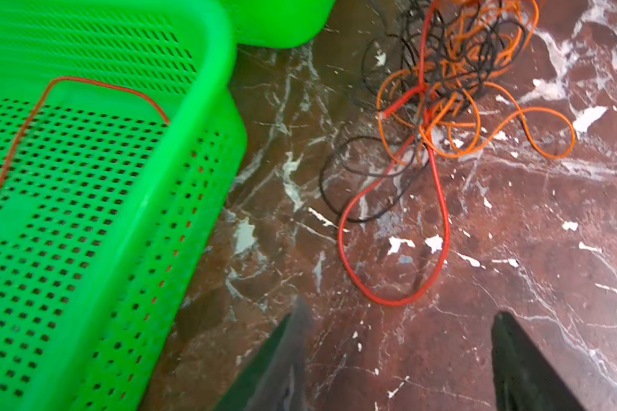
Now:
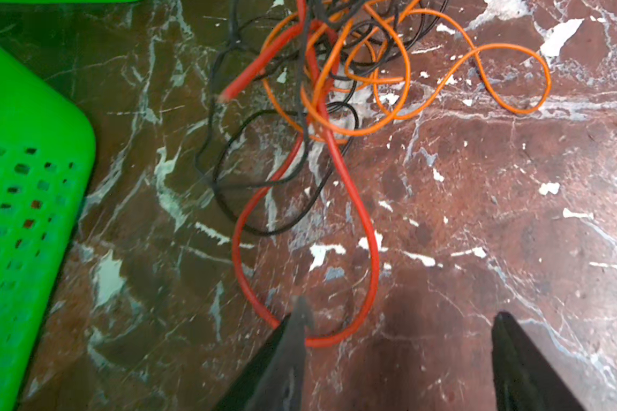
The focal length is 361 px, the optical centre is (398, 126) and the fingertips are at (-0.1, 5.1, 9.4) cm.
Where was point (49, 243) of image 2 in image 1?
[214, 206]
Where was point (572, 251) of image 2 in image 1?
[583, 273]
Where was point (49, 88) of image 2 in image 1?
[232, 102]
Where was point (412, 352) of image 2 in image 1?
[457, 325]
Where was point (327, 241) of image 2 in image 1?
[402, 236]
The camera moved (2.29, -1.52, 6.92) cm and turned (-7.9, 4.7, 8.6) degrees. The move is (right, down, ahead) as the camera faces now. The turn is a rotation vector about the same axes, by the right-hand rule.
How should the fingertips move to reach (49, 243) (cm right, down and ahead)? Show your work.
Match in image 1: (214, 206)
Lens distortion: small
With the camera's turn undone = (214, 206) rotated by (7.9, -4.7, -8.6) degrees = (191, 187)
Shift in x = 191 - 49 = 142 px
Pixels from centre = 191 - 398 = -207 px
Depth = (focal length * move right - pixels from centre * move ahead) / shift = (361 * 2.29 - (-207) * 6.92) / 142 = (826.69 - (-1432.44)) / 142 = 2259.13 / 142 = 15.9 cm
Right of the camera ≈ -15.5 cm
Down from the camera ≈ 4.8 cm
Offset = (right, down, depth) - fingertips = (-15.5, 4.8, 15.9) - (-0.1, 5.1, 9.4) = (-15.4, -0.3, 6.5) cm
Would closing now pinch that exact spot? no
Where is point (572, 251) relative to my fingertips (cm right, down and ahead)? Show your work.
Match in image 1: (583, 273)
Lens distortion: small
With the camera's turn undone = (583, 273) rotated by (7.9, -4.7, -8.6) degrees = (555, 189)
Shift in y = 189 - 251 = -62 px
Pixels from centre = 189 - 126 = 63 px
Depth = (focal length * move down - pixels from centre * move ahead) / shift = (361 * (-1.52) - 63 * 6.92) / (-62) = (-548.72 - 435.96) / (-62) = -984.68 / (-62) = 15.9 cm
Right of the camera ≈ 7.7 cm
Down from the camera ≈ 5.1 cm
Offset = (right, down, depth) - fingertips = (7.7, 5.1, 15.9) - (-0.1, 5.1, 9.4) = (7.8, 0.0, 6.5) cm
Would closing now pinch that exact spot? no
